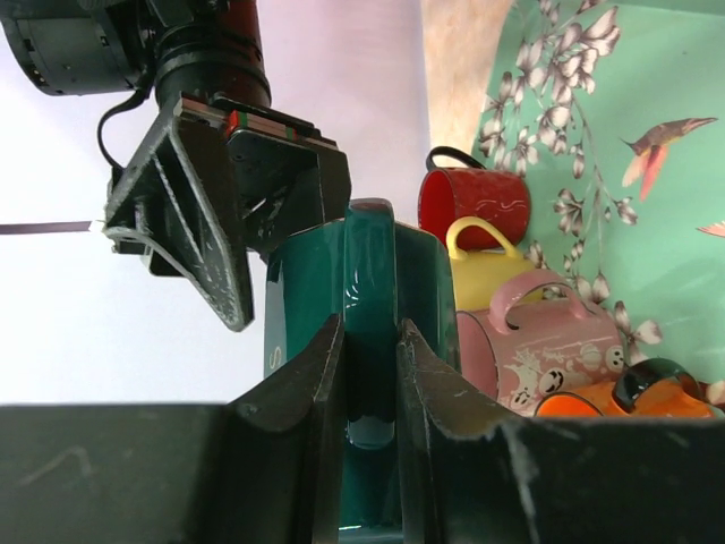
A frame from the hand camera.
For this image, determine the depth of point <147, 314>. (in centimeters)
Roughly 54.6 centimeters from the viewpoint.
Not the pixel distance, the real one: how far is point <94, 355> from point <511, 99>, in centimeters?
approx 55.7 centimeters
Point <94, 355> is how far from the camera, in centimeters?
Approximately 52.7 centimeters.
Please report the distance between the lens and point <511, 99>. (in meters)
0.454 meters from the camera.
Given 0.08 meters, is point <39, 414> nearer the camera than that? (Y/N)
Y
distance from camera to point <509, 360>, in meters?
It's about 0.304 meters away.
